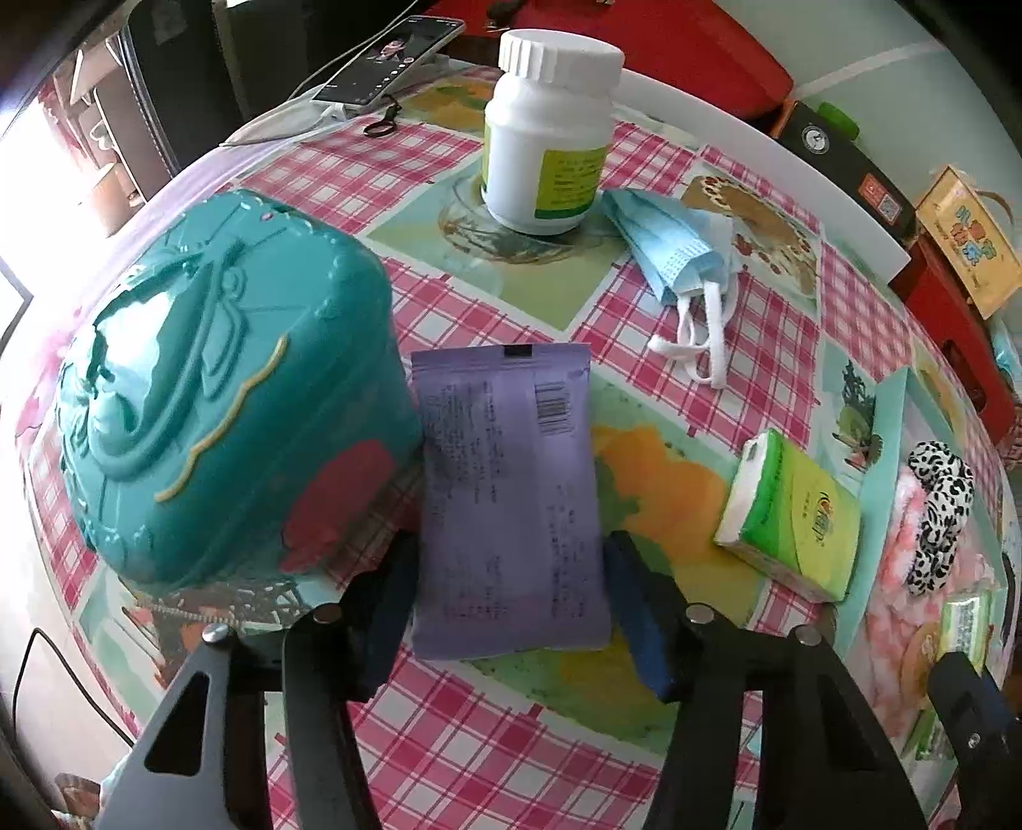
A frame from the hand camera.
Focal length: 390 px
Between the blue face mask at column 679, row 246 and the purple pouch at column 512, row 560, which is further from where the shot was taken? the blue face mask
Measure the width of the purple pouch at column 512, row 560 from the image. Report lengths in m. 0.053 m
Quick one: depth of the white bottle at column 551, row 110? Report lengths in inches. 4.4 in
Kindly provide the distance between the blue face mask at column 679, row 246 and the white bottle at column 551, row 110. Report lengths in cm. 7.6 cm
